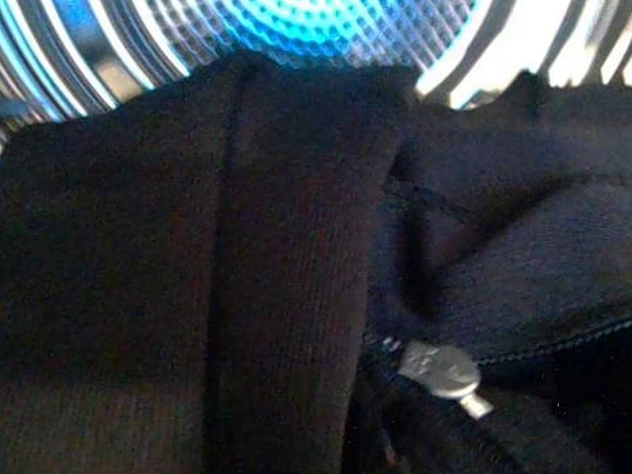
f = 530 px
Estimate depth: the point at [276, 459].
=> Close to 6.4 centimetres.
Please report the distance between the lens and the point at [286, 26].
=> Roughly 47.0 centimetres.
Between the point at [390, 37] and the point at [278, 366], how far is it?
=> 46.7 centimetres or so.
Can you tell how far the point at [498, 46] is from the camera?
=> Roughly 49.9 centimetres.
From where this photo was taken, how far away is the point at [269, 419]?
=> It's 6.5 centimetres away.
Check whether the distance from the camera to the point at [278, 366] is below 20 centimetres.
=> yes
